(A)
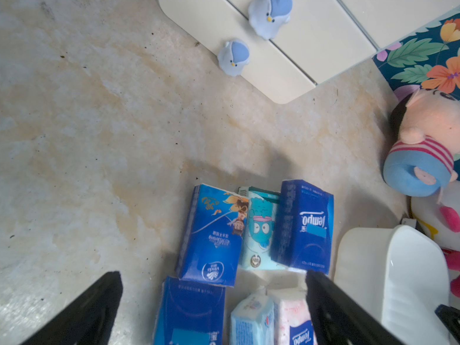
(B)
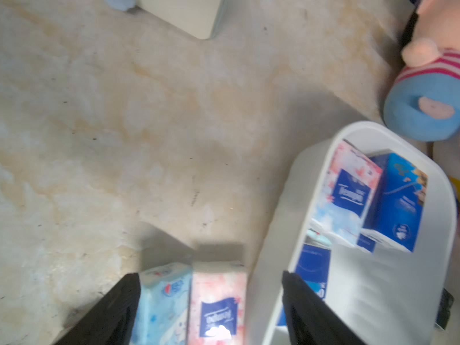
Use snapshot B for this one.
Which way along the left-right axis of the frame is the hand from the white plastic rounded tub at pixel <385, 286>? left
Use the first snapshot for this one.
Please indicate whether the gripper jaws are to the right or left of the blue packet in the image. left
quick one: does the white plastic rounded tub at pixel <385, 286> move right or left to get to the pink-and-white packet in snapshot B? left
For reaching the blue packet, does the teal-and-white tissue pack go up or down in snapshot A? up
